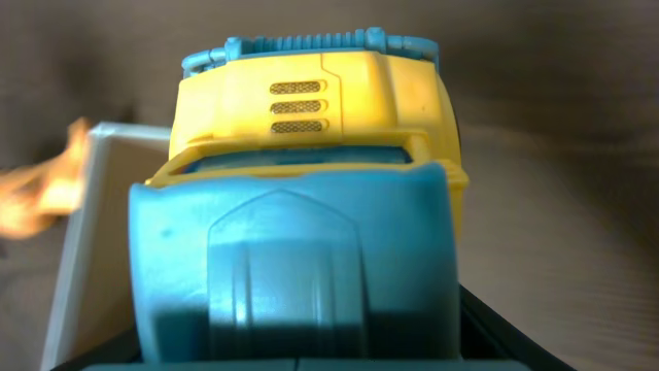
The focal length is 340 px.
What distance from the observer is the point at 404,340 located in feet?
0.204

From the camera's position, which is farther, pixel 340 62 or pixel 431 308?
pixel 340 62

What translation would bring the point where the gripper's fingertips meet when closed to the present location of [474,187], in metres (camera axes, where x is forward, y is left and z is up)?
(0.197, -0.129, 0.032)

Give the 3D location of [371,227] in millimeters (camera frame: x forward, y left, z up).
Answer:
(59, -8, -8)

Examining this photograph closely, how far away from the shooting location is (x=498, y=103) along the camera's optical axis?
0.294m

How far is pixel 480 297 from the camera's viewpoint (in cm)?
28.2

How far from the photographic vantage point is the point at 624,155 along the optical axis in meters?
0.272

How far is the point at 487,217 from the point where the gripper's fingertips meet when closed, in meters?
0.237

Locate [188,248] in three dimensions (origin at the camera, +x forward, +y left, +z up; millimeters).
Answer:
(60, 25, -12)

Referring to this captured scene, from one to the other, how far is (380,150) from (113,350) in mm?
65

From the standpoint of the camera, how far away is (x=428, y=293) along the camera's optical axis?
61 millimetres

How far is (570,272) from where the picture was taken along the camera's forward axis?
0.271 metres

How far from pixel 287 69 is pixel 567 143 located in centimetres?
29.3

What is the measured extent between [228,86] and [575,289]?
1.030 ft

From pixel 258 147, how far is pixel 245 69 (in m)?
0.021

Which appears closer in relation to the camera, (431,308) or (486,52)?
(431,308)

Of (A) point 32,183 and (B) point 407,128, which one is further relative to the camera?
(A) point 32,183

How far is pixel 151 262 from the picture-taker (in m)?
0.060

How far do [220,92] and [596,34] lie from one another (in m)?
0.345

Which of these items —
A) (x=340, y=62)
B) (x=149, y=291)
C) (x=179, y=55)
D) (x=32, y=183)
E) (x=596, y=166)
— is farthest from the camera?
(x=179, y=55)

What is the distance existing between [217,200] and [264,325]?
0.079ft

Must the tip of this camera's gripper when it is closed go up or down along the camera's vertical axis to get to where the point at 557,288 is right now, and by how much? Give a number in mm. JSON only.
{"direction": "down", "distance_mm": 51}

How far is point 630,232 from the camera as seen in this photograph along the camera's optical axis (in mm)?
266

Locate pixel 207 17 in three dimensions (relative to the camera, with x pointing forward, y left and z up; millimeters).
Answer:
(357, 128, 179)

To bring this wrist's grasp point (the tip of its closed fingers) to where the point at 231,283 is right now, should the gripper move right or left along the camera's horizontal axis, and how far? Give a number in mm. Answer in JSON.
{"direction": "left", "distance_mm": 17}

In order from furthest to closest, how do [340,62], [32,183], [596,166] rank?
1. [32,183]
2. [596,166]
3. [340,62]

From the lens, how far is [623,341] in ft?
0.854
